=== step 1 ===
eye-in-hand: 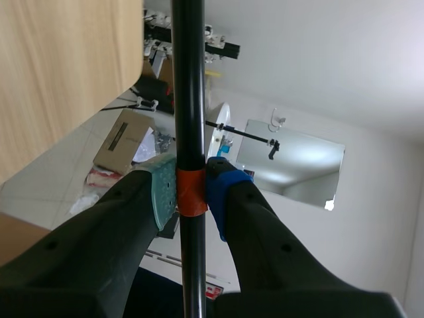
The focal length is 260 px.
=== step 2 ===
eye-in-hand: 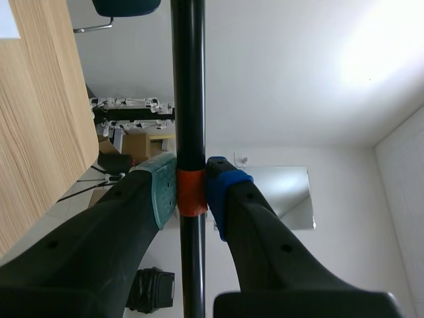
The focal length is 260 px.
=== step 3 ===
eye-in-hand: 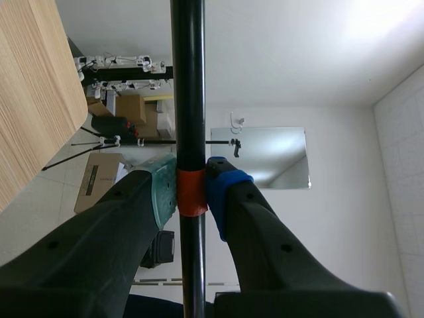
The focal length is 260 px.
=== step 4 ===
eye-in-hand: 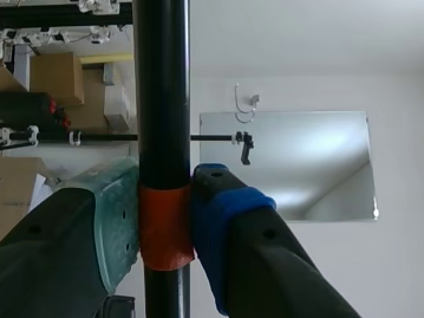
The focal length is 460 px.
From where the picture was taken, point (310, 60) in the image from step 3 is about 180 cm away.
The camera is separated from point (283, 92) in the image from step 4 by 252 cm.
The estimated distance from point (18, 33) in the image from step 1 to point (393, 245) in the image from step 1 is 259 cm.
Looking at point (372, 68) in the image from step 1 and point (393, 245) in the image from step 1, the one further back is point (393, 245) in the image from step 1.
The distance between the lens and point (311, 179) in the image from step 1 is 227 cm.
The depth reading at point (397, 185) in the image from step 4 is 236 cm.
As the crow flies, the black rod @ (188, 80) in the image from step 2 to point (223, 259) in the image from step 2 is 230 cm.
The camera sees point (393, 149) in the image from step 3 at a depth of 218 cm.
